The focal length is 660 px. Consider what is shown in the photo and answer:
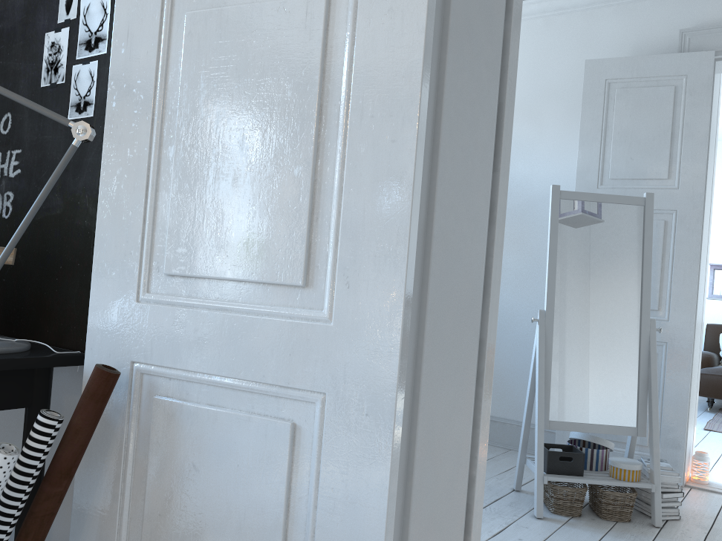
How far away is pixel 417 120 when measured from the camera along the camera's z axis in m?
1.02

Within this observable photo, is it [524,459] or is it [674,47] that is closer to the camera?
[524,459]

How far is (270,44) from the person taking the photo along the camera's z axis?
3.76 feet

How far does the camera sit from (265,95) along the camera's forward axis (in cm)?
114

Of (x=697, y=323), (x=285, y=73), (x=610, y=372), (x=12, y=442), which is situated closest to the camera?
(x=285, y=73)

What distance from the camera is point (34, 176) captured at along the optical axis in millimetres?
1667

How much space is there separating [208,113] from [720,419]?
233 inches

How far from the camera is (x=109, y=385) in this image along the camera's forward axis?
1191mm

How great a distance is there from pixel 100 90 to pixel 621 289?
2440 mm

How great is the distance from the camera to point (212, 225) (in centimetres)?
118

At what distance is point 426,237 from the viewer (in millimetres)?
1087

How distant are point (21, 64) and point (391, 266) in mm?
1297

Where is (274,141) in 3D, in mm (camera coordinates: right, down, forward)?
(-148, -221, 1131)

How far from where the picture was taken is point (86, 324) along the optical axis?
4.93 ft

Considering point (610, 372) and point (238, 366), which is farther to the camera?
point (610, 372)

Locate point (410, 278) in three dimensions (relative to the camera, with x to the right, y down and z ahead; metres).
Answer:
(0.08, 0.01, 1.03)

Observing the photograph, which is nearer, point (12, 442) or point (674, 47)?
point (12, 442)

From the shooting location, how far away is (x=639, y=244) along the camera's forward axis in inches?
122

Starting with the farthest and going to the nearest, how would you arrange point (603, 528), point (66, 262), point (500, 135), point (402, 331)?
point (603, 528)
point (66, 262)
point (500, 135)
point (402, 331)

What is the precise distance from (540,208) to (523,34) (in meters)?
1.14

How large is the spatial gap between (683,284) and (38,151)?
3169 mm

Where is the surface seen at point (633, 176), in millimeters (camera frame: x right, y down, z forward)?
(1514, -524, 3661)

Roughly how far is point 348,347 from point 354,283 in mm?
104
